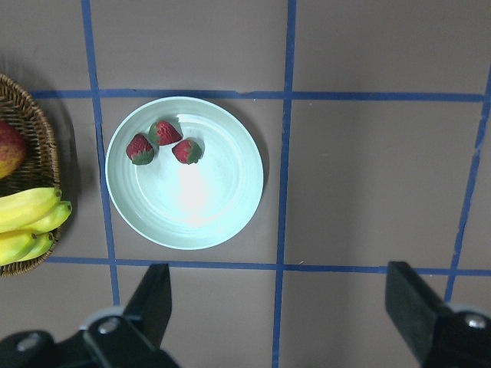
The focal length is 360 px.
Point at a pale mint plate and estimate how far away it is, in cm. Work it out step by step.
Position in the image: (193, 206)
Opposite edges: (106, 173), (262, 173)
Apparent span = 262 − 106 = 156 px
Physical span ≈ 19.4 cm
Distance from the camera = focal length × physical span / apparent span = 360 × 19.4 / 156 = 44.8 cm
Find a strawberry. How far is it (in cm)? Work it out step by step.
Position in the image: (139, 149)
Opposite edges: (131, 141), (149, 163)
Apparent span = √((149 − 131)² + (163 − 141)²) = 28 px
Physical span ≈ 3.3 cm
Distance from the camera = focal length × physical span / apparent span = 360 × 3.3 / 28 = 42.4 cm
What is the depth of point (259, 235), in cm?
48.9
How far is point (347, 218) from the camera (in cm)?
47.7
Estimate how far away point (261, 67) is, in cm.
42.5
